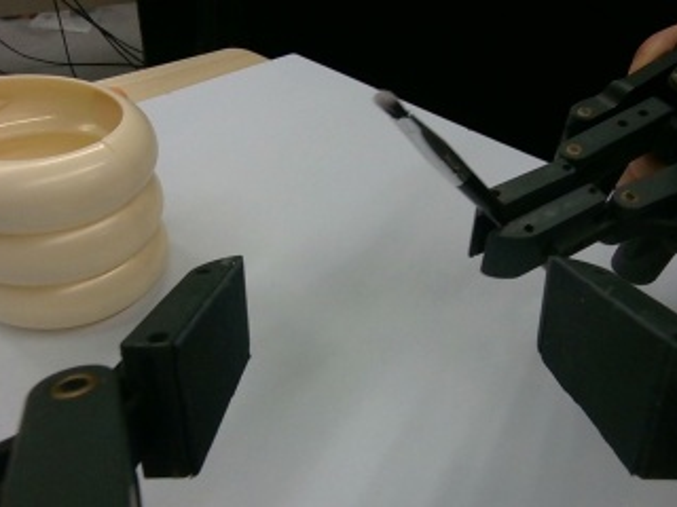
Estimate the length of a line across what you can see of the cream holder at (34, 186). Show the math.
Real size ≈ 12.5 cm
Opposite edges: (23, 78), (49, 328)
Size in pixels = √((49 − 23)² + (328 − 78)²) = 251 px
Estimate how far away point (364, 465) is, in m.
0.214
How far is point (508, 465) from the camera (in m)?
0.228
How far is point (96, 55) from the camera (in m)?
1.891
